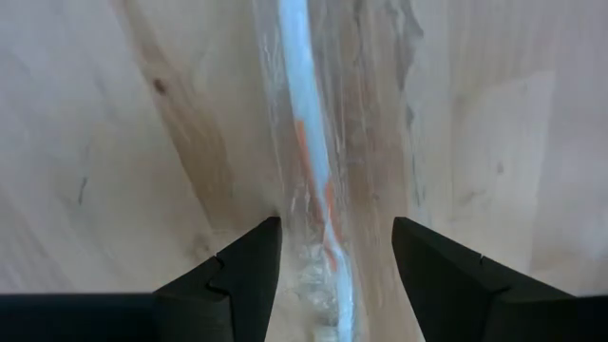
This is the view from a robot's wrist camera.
Does the wrapped toothbrush seen at column 306, row 142 lie on the left-hand or right-hand side of the gripper? Reply in plain English.
Left, no doubt.

what is distance of the wrapped toothbrush seen at column 306, row 142 to the camera
Reply in plain English.
The depth is 10.1 centimeters.

